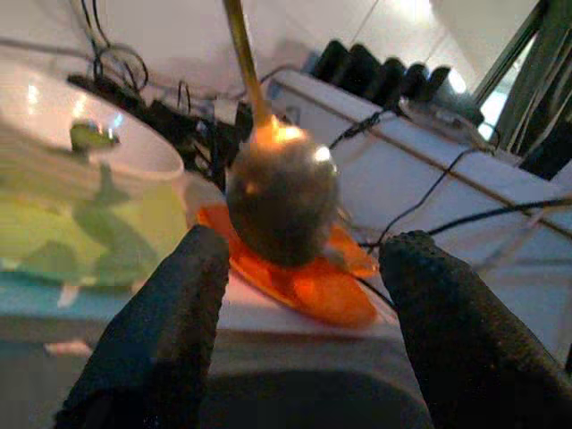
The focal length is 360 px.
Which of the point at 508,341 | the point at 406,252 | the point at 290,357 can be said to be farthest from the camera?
the point at 290,357

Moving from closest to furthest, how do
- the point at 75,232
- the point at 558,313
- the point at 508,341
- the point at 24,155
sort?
the point at 508,341
the point at 24,155
the point at 75,232
the point at 558,313

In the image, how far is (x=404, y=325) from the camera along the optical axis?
9.2 cm

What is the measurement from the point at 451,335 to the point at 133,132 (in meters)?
0.321

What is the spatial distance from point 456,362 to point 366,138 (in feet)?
1.865

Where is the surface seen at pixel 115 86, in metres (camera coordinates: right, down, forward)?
(-0.267, -0.199, 0.565)

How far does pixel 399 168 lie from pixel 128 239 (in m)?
0.404

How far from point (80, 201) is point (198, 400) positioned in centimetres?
20.9

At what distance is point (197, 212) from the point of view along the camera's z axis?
1.313ft

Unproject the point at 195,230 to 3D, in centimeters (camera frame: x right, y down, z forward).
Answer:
(-2.4, 0.5, 9.7)

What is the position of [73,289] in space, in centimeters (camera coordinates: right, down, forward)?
(-12.2, 4.5, 20.7)

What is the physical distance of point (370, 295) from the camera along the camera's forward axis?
0.463m

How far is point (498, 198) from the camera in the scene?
0.420 meters

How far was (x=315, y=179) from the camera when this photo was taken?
0.130 m

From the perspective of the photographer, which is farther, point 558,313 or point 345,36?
point 345,36

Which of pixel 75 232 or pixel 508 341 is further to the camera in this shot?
pixel 75 232

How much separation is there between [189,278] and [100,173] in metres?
0.171

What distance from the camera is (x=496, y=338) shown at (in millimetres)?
62

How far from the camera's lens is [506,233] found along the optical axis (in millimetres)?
407

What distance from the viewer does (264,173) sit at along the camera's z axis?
0.409ft

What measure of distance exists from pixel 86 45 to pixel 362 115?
50.6 cm

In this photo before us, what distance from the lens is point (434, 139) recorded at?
0.491 meters

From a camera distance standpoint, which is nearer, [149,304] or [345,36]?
[149,304]
